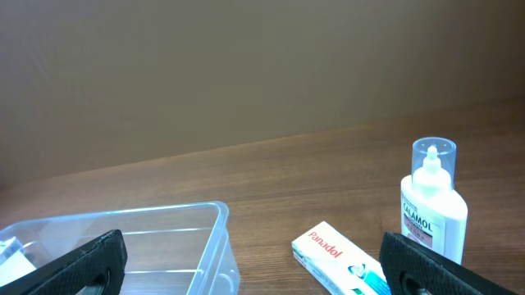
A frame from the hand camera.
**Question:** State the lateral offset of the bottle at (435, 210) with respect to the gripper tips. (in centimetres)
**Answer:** 14.0 cm to the right.

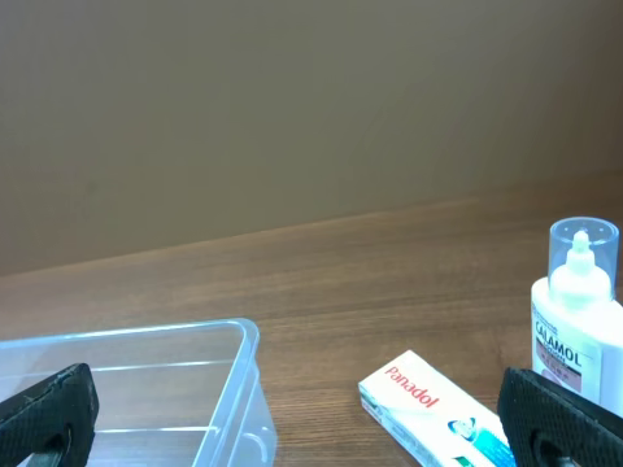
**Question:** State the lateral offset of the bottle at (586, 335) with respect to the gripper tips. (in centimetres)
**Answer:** 14.0 cm to the right.

